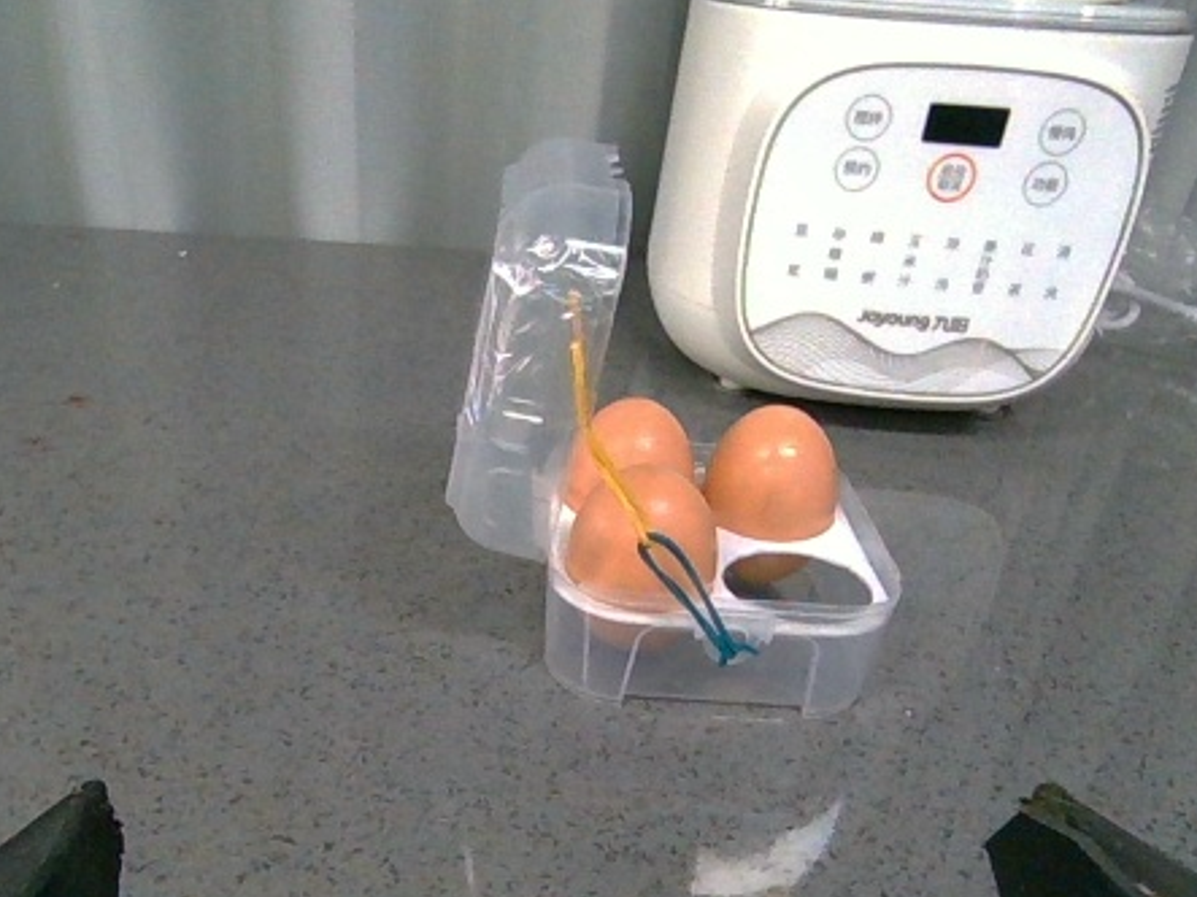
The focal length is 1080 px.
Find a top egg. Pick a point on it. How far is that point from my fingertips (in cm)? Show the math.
Where the fingertips would meet: pixel (555, 825), depth ~ 10.2 cm
Top egg: pixel (771, 487), depth ~ 33.2 cm
Forward = object depth - fingertip depth = 33.2 - 10.2 = 23.0 cm
Right of the fingertips ~ 8.7 cm
Down from the fingertips ~ -5.5 cm
Total distance = sqrt(forward**2 + right**2 + down**2) = sqrt(23.0**2 + 8.7**2 + (-5.5)**2) = 25.2 cm
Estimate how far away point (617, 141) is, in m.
0.693
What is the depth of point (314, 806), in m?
0.275
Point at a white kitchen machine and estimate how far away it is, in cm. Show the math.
Location: (914, 120)
Edge pixels: (663, 170), (1147, 170)
Span in the image = 1147 - 663 = 484 px
Physical span ~ 19.9 cm
Depth = focal length * physical span / span in the image = 1080 * 19.9 / 484 = 44.4 cm
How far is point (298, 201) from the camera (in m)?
0.726
